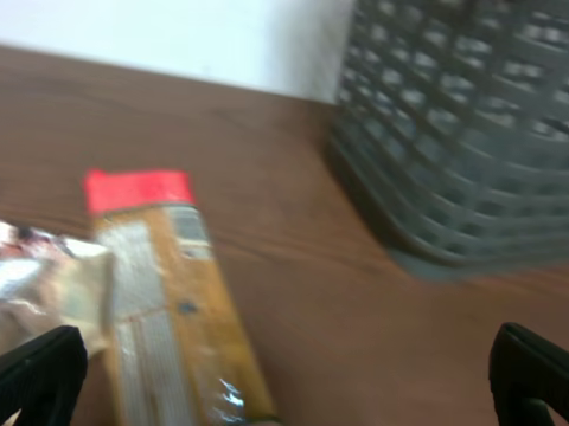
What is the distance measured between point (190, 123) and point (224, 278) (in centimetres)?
24.6

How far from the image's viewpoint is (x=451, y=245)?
31.6 centimetres

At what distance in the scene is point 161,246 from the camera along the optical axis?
0.271m

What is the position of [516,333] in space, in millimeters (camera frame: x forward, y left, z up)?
(86, -51, -26)

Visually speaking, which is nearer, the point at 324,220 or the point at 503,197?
the point at 503,197

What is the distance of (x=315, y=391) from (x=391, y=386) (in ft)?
0.181

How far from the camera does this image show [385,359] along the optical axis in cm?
28.0

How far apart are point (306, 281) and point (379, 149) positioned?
13.3 cm

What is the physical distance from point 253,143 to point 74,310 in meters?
0.308

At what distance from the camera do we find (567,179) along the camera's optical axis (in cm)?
26.6

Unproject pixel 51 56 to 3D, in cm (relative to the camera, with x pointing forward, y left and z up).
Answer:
(53.7, 33.7, 22.7)

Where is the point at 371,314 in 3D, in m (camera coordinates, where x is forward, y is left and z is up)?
(0.309, -0.069, -0.080)

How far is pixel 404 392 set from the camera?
0.865 ft

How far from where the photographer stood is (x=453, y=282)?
1.172ft

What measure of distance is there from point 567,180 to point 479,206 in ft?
0.185

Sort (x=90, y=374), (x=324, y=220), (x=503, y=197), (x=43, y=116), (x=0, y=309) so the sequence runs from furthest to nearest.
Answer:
(x=43, y=116)
(x=324, y=220)
(x=503, y=197)
(x=90, y=374)
(x=0, y=309)

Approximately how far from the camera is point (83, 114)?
1.437ft

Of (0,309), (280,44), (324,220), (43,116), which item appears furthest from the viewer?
(280,44)

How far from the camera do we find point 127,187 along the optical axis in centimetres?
31.4

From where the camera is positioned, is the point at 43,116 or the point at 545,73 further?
the point at 43,116

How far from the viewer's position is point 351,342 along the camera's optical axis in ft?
0.932

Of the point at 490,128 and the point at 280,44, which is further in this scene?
the point at 280,44

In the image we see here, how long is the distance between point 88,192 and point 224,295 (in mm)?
150
